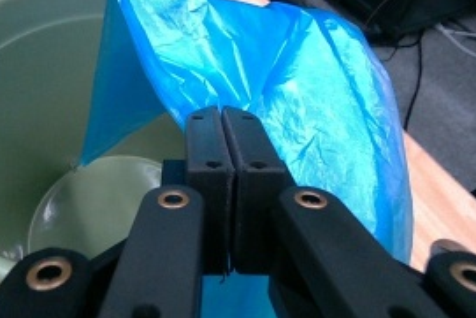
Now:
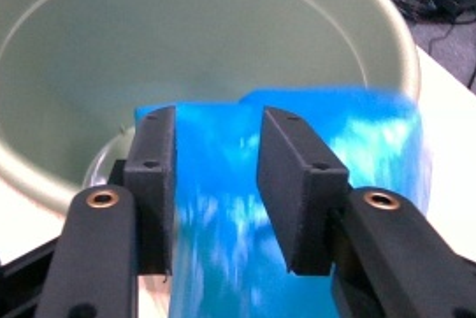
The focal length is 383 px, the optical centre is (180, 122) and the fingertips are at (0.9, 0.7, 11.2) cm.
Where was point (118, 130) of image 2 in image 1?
[67, 169]
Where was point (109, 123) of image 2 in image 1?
[56, 164]
